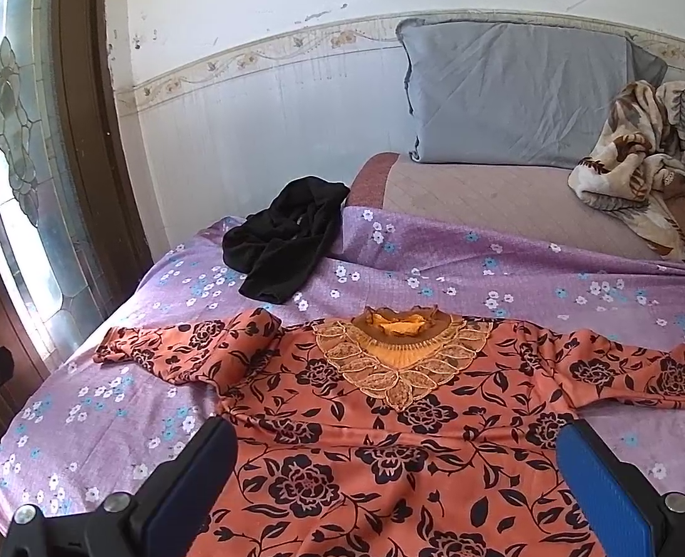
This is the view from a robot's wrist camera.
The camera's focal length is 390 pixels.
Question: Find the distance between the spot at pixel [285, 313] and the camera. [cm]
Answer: about 71.5 centimetres

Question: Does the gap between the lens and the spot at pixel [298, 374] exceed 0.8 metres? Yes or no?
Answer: no

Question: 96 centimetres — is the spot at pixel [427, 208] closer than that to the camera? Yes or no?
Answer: yes

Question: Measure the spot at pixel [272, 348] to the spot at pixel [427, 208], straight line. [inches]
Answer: about 16.4 inches

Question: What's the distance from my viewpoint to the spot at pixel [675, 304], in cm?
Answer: about 53.9 centimetres

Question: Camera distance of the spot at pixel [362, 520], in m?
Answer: about 0.308 metres

